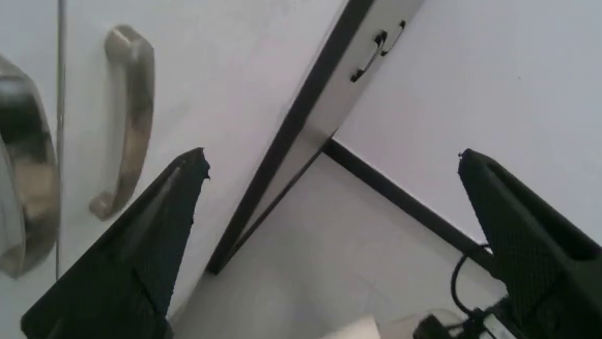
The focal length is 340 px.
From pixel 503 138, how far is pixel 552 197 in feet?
0.78

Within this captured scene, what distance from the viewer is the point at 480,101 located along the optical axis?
0.92 meters

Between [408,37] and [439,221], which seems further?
[439,221]

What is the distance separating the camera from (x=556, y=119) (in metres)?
0.87

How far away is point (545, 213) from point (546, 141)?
1.02m

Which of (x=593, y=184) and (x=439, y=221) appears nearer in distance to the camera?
(x=593, y=184)

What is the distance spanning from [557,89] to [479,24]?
10.40 inches

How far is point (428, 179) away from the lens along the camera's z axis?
1.08 metres

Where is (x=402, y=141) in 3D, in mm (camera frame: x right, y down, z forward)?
(319, -89, 1058)

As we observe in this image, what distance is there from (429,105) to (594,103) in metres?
0.40

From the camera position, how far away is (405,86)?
979 mm

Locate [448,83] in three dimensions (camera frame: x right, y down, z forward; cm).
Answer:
(41.0, -24.1, 93.2)

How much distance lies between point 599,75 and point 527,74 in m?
0.16

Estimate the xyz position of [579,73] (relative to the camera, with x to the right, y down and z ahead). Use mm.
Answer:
(692, -239, 814)

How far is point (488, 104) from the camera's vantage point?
91.7cm

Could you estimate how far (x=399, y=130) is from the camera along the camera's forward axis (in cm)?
104.4

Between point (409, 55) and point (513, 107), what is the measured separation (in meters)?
0.31

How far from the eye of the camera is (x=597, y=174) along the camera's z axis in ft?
2.95

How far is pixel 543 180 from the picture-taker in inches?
37.68

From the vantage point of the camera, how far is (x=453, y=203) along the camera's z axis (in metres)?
1.09
